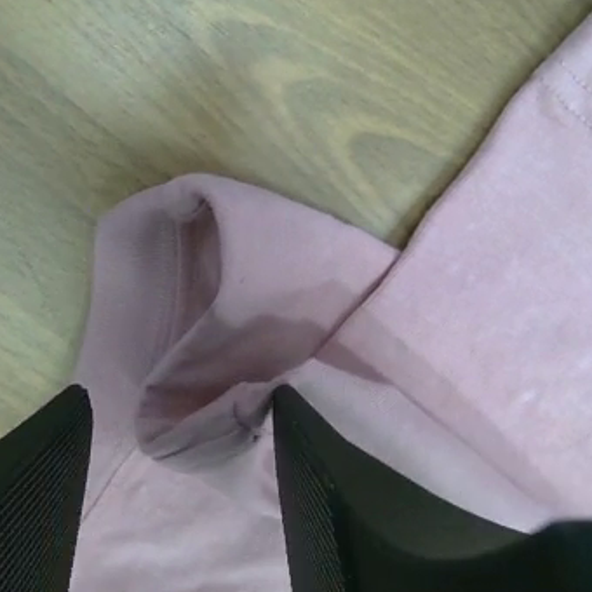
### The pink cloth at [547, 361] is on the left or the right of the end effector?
Right.

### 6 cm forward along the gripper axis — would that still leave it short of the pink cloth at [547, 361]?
No.

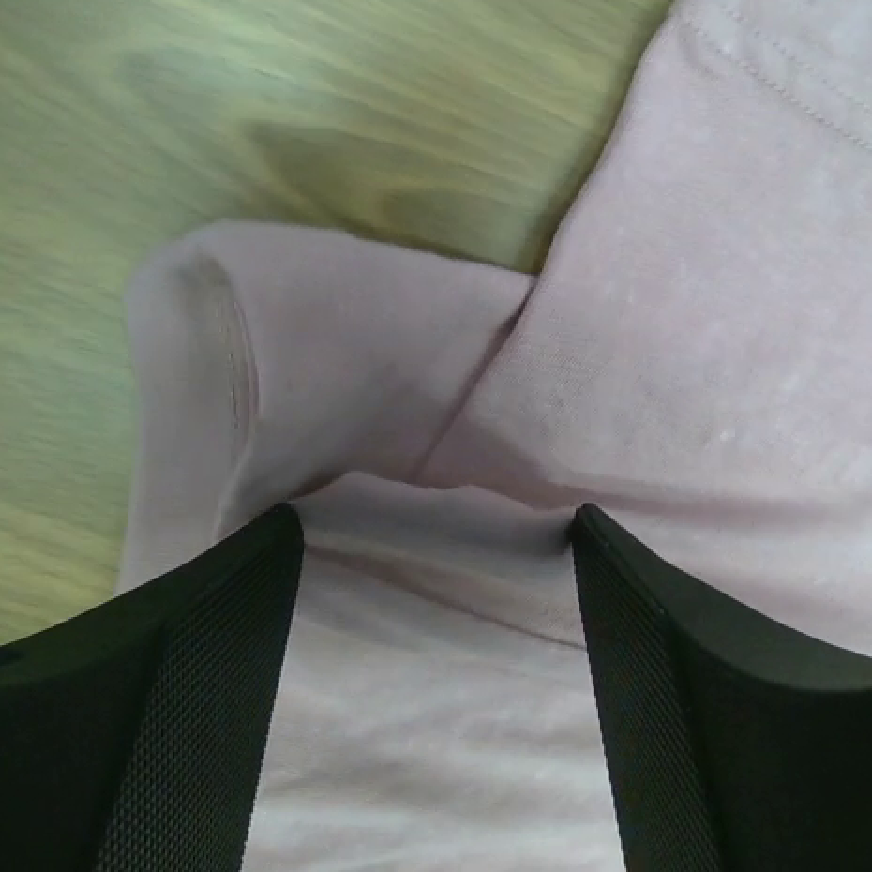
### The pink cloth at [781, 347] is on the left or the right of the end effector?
Right.

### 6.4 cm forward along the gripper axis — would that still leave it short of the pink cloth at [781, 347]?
No.

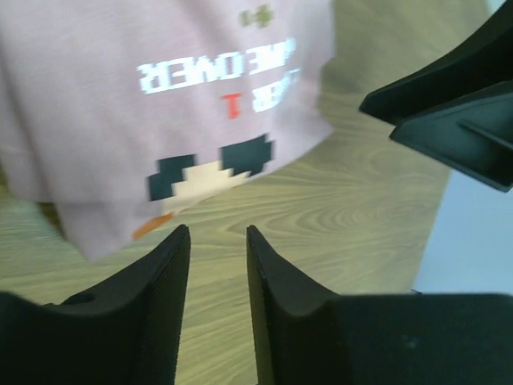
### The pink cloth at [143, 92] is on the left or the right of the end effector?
Left.

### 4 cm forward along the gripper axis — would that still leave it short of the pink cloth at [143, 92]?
Yes.

